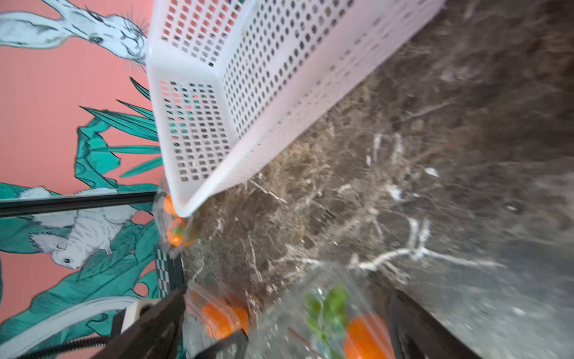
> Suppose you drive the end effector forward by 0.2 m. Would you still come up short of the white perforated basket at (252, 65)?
yes
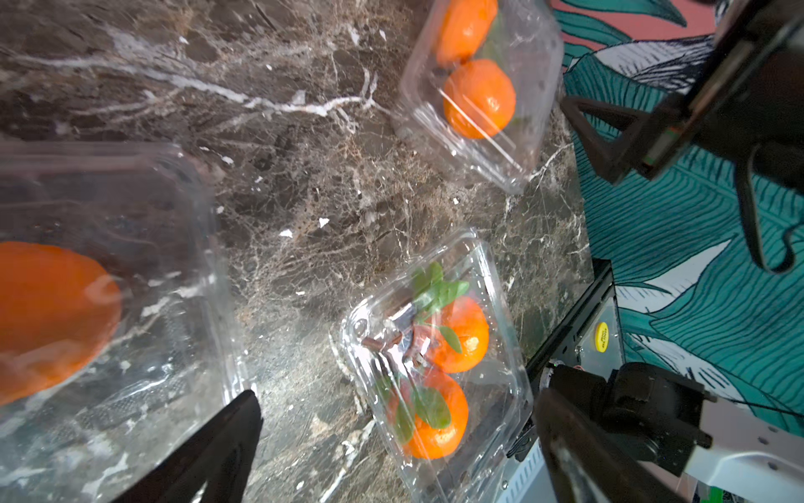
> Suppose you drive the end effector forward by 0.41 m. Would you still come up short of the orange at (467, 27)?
no
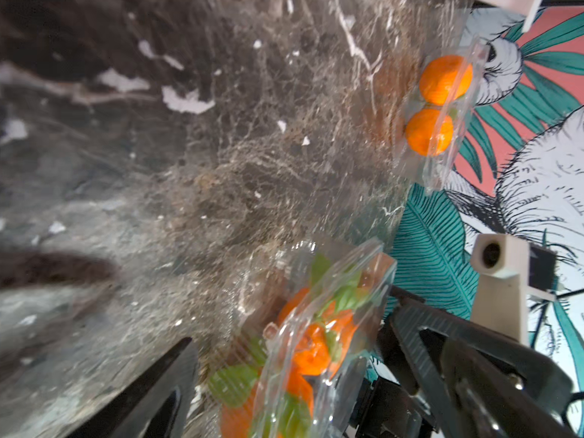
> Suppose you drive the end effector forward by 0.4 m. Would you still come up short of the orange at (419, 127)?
no
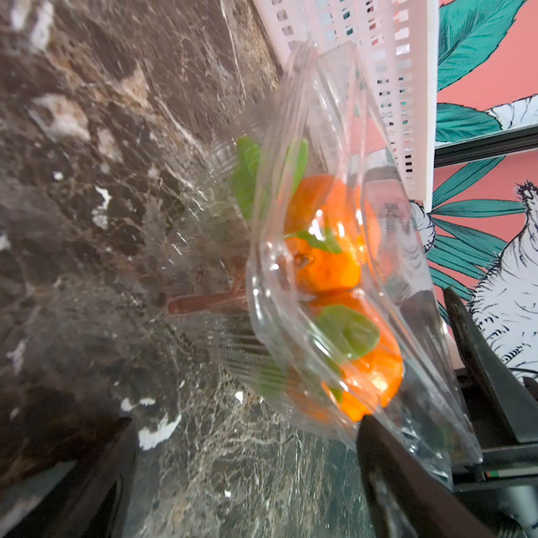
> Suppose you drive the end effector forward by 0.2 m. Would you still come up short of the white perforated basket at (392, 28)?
no
